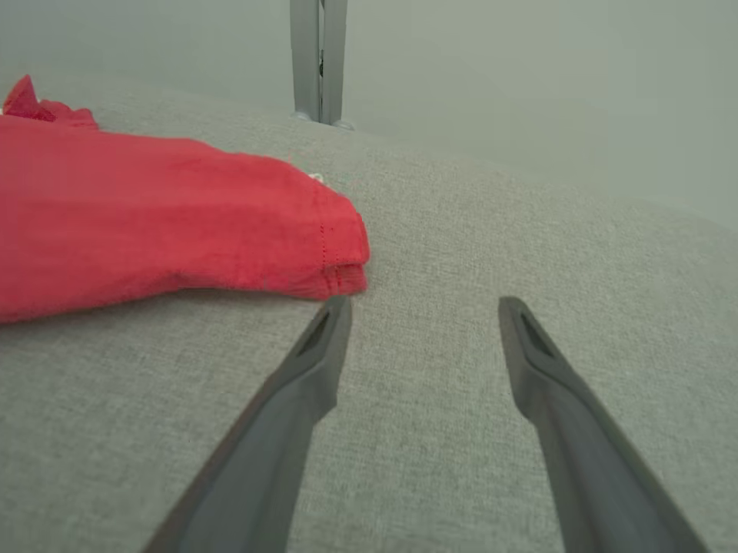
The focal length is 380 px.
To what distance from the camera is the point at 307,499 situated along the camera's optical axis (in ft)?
0.405

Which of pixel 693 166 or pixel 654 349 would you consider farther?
pixel 693 166

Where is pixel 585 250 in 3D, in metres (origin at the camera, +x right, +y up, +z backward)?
(0.140, 0.017, -0.232)

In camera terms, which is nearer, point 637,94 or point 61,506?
point 61,506

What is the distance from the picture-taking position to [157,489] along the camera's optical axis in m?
0.122

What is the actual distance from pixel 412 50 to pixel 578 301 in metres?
0.462

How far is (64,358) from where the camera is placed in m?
0.147

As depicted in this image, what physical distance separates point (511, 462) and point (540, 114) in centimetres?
54.0

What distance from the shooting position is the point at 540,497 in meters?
0.129

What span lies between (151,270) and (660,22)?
0.607m

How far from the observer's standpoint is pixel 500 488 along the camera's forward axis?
130 mm

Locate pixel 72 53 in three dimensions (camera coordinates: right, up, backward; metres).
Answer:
(-0.473, 0.357, -0.633)

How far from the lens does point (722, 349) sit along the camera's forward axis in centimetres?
18.8

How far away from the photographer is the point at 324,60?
1.843 feet

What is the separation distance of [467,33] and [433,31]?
1.74 inches

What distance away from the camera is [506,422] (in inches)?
5.75

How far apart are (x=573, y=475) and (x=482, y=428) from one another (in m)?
0.087

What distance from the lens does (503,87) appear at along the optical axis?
0.521 metres

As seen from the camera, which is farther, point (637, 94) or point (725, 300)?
point (637, 94)

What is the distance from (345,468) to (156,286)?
0.320 ft

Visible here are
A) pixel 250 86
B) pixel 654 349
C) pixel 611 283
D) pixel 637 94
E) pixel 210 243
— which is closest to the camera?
pixel 210 243

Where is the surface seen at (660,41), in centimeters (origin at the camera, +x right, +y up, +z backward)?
(37.1, 30.2, -43.4)

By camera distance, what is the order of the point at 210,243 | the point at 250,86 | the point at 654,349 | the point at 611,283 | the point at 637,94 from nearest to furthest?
the point at 210,243
the point at 654,349
the point at 611,283
the point at 637,94
the point at 250,86
